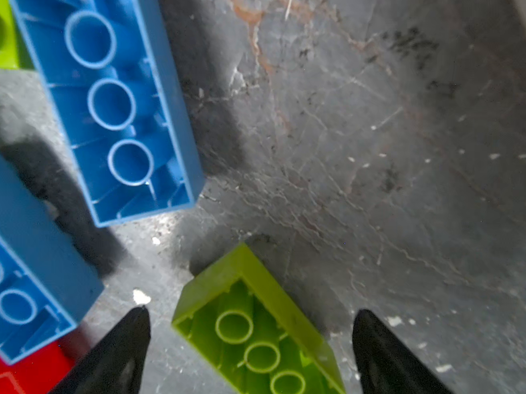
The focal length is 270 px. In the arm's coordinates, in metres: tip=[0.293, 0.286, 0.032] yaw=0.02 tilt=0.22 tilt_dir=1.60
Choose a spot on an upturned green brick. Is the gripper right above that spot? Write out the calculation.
Upturned green brick: pixel (260, 342)
Going straight down, the gripper lands at: (251, 319)
Error right in the picture ~ 0.004 m
Error up in the picture ~ -0.009 m
Picture right, in the arm's axes = (cos(yaw), sin(yaw)) = (cos(0.02), sin(0.02)) = (1.000, 0.020)
Picture up, in the arm's axes = (-sin(yaw), cos(yaw)) = (-0.020, 1.000)
Move = error right * picture right + error up * picture up = 0.004 * (1.000, 0.020) + (-0.009) * (-0.020, 1.000) = (0.004, -0.009) m
New position = tip + move = (0.293, 0.286) + (0.004, -0.009) = (0.297, 0.277) m
Distance to move = sqrt(0.004**2 + (-0.009)**2) = 0.010 m
Lined up (within 0.02 m)? 0.010 < 0.02, so yes
